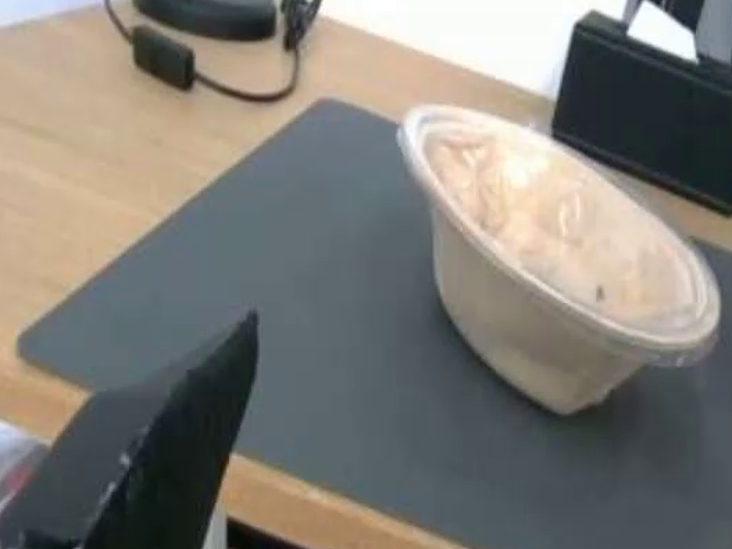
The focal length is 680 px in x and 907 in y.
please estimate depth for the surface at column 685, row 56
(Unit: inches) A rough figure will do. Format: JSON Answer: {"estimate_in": 27}
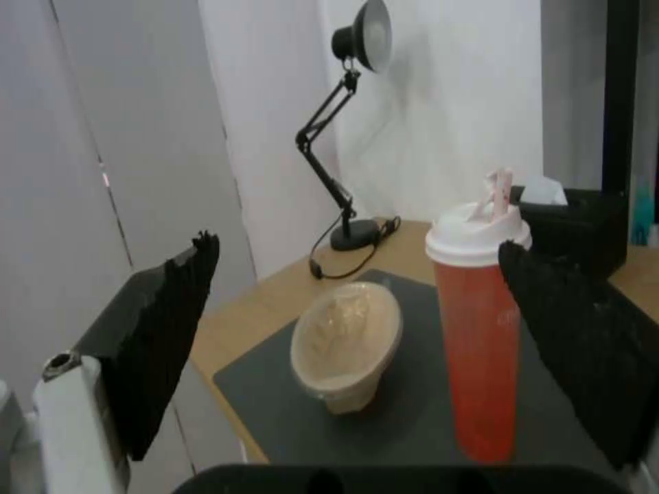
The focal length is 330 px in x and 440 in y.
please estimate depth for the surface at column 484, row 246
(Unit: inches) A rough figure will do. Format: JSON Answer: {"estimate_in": 11}
